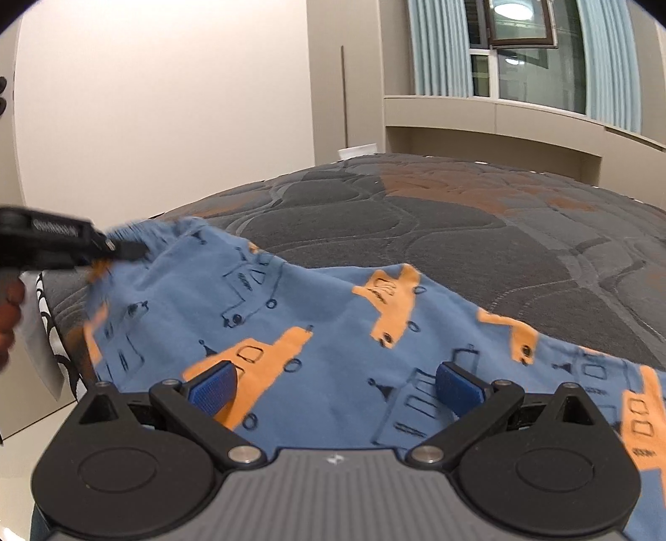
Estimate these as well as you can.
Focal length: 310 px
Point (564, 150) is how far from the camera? 147.6cm.
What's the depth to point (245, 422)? 13.5cm.
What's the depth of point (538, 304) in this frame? 23.0cm.
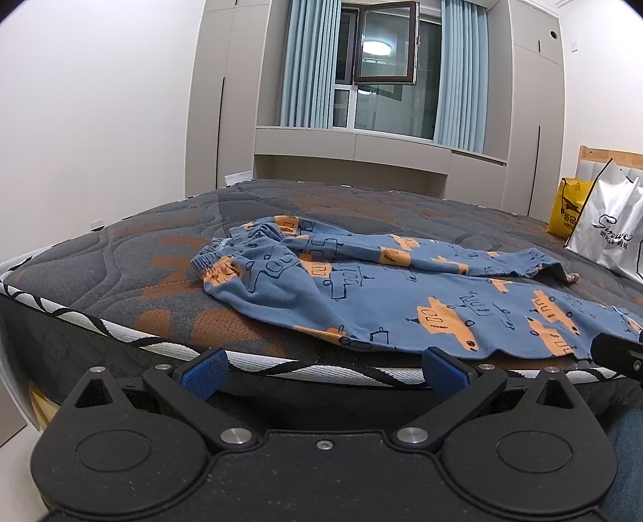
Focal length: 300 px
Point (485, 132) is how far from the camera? 216.7cm.
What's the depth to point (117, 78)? 108.3cm.
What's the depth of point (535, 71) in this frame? 152.6cm.
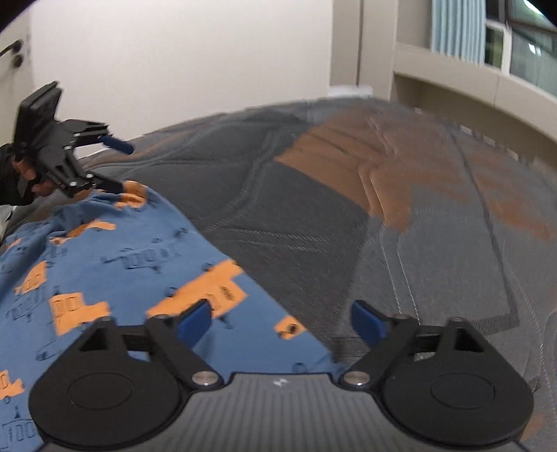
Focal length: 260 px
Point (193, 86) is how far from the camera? 129.9cm.
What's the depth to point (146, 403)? 4.3cm.
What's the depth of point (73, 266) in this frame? 19.7cm.
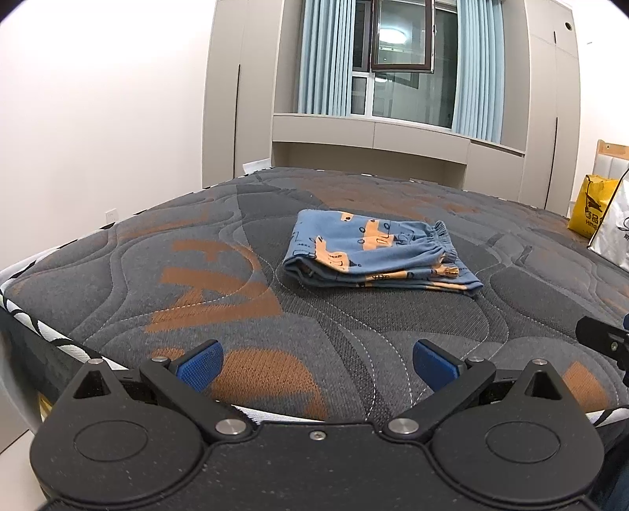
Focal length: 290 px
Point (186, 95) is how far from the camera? 162.6cm.
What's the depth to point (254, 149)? 195.1cm.
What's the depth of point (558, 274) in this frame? 42.2cm.
